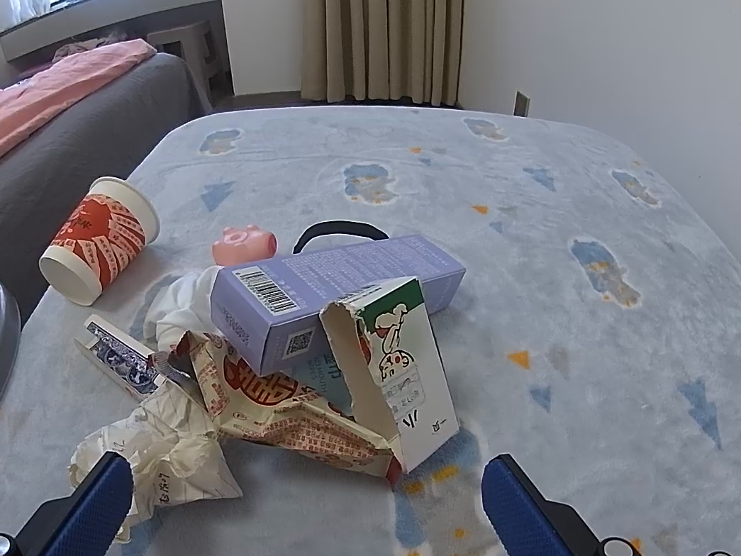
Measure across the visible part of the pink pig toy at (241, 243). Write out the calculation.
True size ≈ 4.6 cm
Endpoints: (212, 249), (275, 237)
Apparent size = √((275 − 212)² + (249 − 237)²) = 64 px
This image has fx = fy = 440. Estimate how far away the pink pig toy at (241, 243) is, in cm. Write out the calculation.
Distance = focal length × true size ÷ apparent size = 440 × 4.6 ÷ 64 = 31.6 cm
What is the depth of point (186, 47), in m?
1.761
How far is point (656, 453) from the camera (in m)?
0.188
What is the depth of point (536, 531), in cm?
7.7
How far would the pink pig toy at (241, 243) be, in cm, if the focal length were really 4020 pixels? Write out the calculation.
Distance = focal length × true size ÷ apparent size = 4020 × 4.6 ÷ 64 = 288.9 cm
